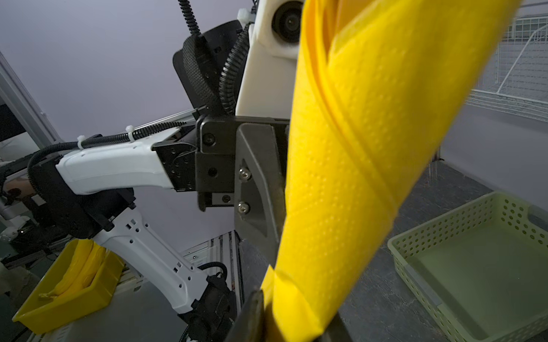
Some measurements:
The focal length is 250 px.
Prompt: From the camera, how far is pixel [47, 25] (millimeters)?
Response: 542 millimeters.

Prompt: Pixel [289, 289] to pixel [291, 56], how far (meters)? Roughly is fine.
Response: 0.11 meters.

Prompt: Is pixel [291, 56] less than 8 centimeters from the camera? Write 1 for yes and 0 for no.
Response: 0

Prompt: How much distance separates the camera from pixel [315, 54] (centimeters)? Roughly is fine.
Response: 5 centimeters.

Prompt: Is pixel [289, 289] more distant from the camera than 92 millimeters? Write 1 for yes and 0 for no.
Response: 0

